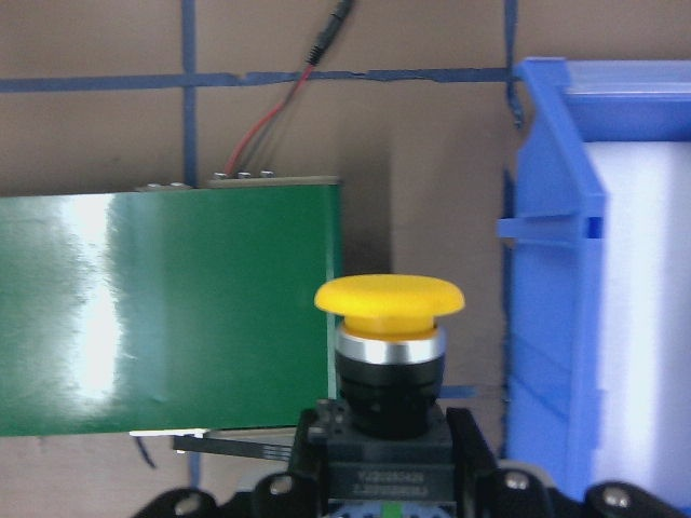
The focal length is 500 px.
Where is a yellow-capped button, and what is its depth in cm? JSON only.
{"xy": [387, 304], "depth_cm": 13.2}
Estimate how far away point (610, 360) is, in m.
0.35
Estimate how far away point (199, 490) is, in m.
0.11
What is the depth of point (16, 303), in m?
0.31
